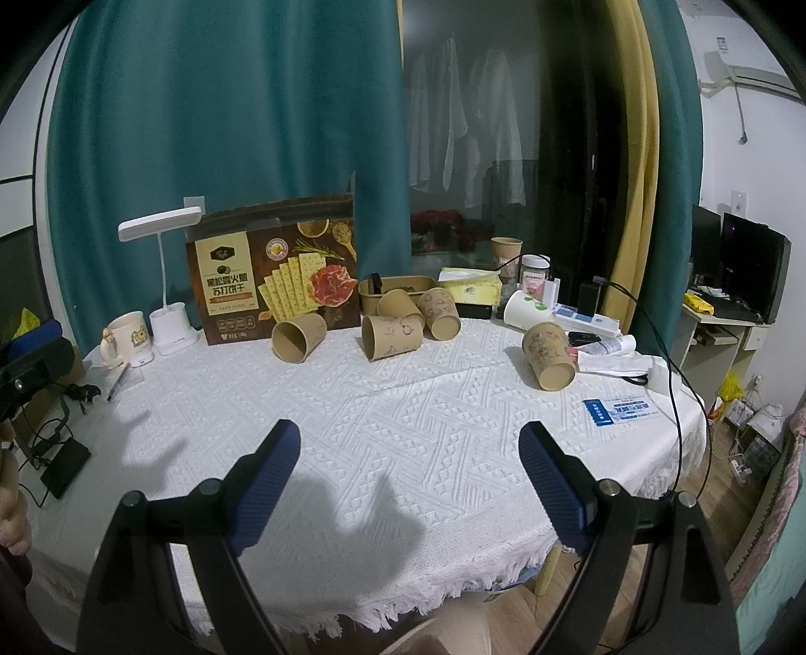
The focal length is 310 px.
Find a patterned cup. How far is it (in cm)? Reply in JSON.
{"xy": [438, 306], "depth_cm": 55.7}
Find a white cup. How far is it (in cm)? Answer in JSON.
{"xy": [524, 312], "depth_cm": 54.6}
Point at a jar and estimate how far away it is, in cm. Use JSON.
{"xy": [535, 267], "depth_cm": 64.9}
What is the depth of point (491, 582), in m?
0.237
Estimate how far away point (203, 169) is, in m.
0.484
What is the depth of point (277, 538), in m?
0.223
